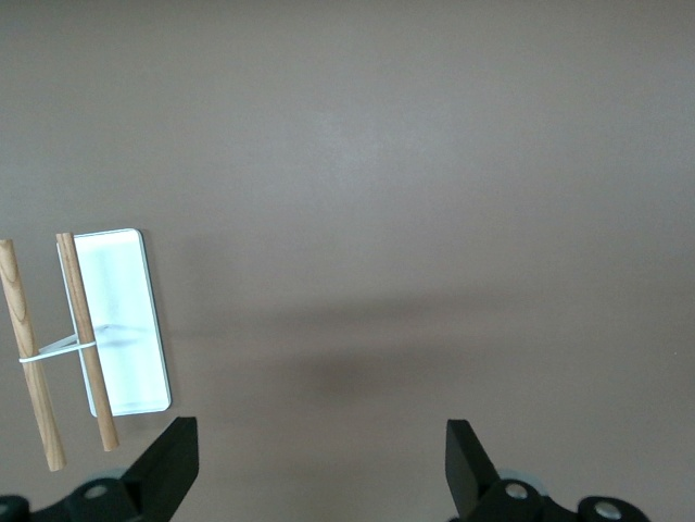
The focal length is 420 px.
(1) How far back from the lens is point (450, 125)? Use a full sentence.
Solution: The scene depth at point (450, 125) is 19.5 inches.
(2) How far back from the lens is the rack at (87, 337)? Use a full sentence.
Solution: The scene depth at the rack at (87, 337) is 17.0 inches.
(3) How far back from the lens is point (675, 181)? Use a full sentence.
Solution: The scene depth at point (675, 181) is 19.5 inches.
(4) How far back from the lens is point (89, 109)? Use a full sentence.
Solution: The scene depth at point (89, 109) is 19.9 inches.
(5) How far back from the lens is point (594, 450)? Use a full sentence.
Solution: The scene depth at point (594, 450) is 21.3 inches.
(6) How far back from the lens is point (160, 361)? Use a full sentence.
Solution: The scene depth at point (160, 361) is 21.3 inches.
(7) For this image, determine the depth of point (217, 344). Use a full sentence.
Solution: From the viewpoint of this photo, point (217, 344) is 21.2 inches away.
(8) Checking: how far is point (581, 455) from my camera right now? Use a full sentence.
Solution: The depth of point (581, 455) is 21.4 inches.
